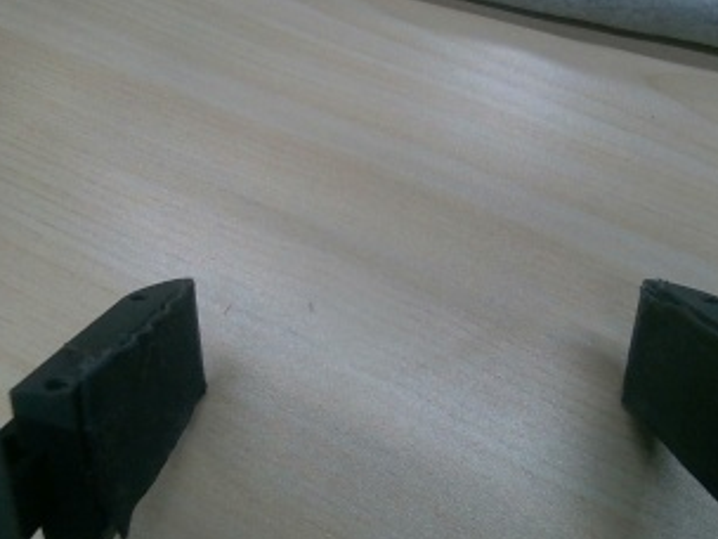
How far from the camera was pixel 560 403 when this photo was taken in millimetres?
101

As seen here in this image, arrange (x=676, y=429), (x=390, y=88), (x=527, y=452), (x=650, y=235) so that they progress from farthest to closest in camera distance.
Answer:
(x=390, y=88) → (x=650, y=235) → (x=527, y=452) → (x=676, y=429)

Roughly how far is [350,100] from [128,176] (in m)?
0.061

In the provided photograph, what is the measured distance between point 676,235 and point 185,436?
11.7 cm

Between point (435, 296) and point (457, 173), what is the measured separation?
3.5 centimetres

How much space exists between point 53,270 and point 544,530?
0.116 metres

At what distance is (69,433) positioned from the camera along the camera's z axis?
59mm

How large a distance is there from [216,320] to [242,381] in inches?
0.61

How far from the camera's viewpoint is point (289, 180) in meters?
0.128

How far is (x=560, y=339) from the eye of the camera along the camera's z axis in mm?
108

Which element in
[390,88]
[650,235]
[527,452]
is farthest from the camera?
[390,88]

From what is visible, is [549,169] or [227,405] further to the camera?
[549,169]

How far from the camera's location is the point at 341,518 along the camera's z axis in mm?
92

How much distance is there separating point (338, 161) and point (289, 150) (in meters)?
0.014

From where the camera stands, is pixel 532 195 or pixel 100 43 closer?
pixel 532 195

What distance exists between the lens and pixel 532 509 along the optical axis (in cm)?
9.2

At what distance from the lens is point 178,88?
0.144 meters

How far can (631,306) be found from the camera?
0.369ft

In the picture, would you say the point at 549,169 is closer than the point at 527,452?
No

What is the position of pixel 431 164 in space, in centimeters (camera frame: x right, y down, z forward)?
(1.8, -2.7, 13.0)

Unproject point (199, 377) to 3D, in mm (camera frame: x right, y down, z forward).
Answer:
(-29, 19, 93)

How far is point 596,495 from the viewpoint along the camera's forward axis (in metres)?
0.093

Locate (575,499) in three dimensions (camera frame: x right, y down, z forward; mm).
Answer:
(40, 42, 93)
